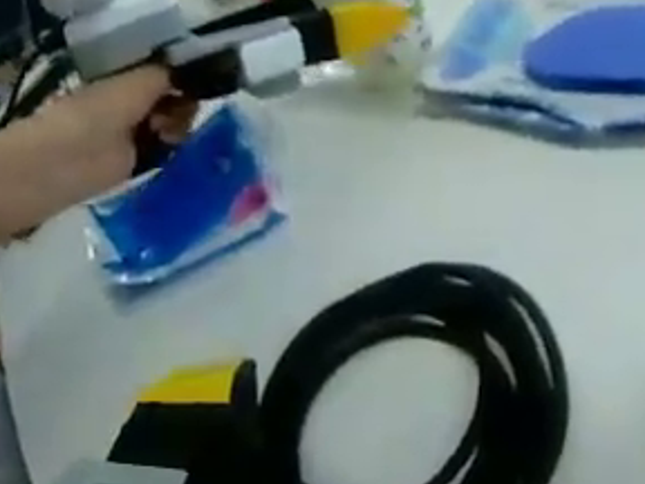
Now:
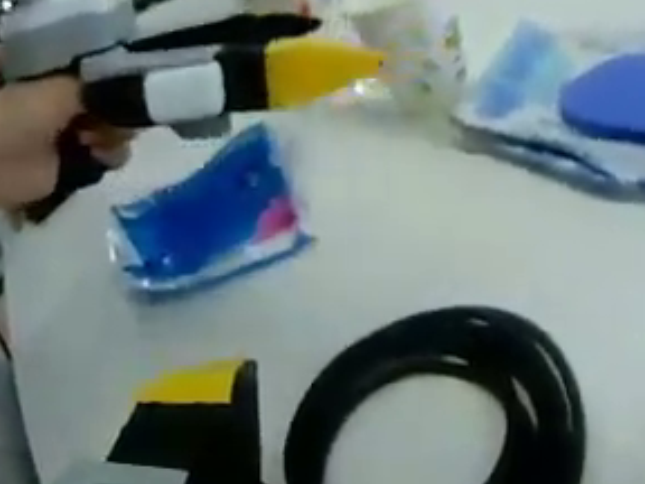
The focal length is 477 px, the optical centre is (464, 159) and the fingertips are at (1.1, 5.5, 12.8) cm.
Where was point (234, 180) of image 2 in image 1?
[206, 167]
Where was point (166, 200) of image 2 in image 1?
[141, 193]
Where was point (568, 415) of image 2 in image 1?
[547, 374]
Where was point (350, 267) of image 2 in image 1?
[321, 239]
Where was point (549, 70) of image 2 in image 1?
[512, 31]
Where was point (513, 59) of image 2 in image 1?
[476, 24]
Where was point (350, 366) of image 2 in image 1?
[324, 331]
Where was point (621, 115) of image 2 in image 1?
[587, 67]
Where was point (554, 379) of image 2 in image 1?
[530, 336]
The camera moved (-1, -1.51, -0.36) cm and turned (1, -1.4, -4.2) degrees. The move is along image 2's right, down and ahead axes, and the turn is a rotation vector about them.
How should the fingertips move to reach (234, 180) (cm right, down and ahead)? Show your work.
In image 1: (206, 167)
Lens distortion: too large to triangulate
Estimated depth ≈ 25.1 cm
Right of the camera ≈ -13.3 cm
Down from the camera ≈ 1.2 cm
Offset = (right, down, depth) - fingertips = (-13.3, 1.2, 25.1) - (1.1, 5.5, 12.8) = (-14.4, -4.3, 12.3) cm
Would closing now pinch that exact spot? no
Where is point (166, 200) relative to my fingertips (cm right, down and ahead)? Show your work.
In image 1: (141, 193)
Lens distortion: too large to triangulate
Estimated depth ≈ 24.7 cm
Right of the camera ≈ -18.0 cm
Down from the camera ≈ 2.5 cm
Offset = (right, down, depth) - fingertips = (-18.0, 2.5, 24.7) - (1.1, 5.5, 12.8) = (-19.1, -3.0, 11.9) cm
Would closing now pinch that exact spot? no
